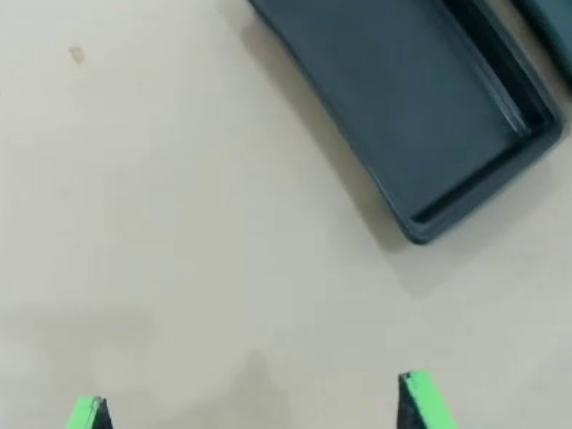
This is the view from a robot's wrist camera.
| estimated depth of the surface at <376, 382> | 29.0 cm. |
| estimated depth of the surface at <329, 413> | 28.2 cm. |
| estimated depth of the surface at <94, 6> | 29.4 cm. |
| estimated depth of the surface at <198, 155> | 29.1 cm. |
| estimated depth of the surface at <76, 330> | 26.3 cm. |
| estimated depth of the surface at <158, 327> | 27.2 cm. |
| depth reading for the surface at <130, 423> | 26.1 cm. |
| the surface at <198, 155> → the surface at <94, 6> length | 11.8 cm. |
